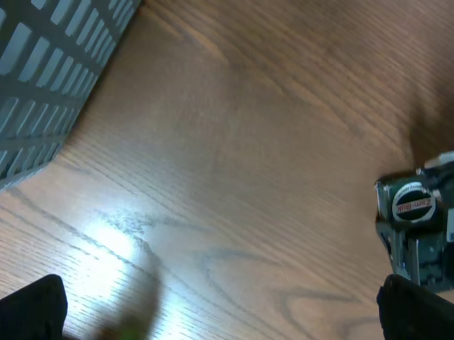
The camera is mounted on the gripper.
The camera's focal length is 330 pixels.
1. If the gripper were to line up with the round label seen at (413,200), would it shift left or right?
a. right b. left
a
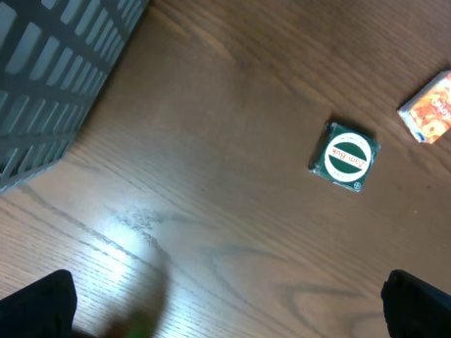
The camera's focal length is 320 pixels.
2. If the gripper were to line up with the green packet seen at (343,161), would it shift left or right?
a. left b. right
b
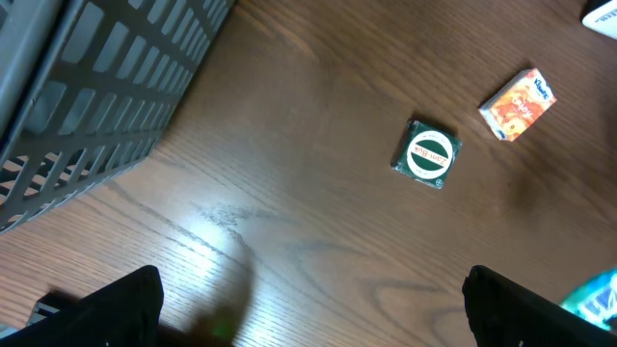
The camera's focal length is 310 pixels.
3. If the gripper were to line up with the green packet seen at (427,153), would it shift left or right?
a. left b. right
b
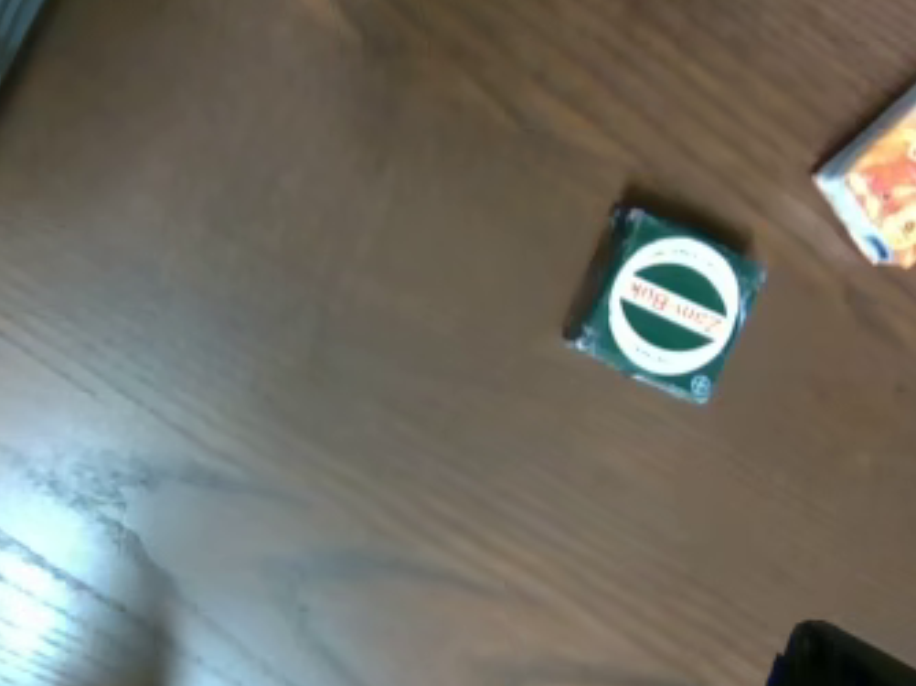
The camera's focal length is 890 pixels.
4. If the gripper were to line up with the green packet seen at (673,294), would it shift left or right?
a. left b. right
b
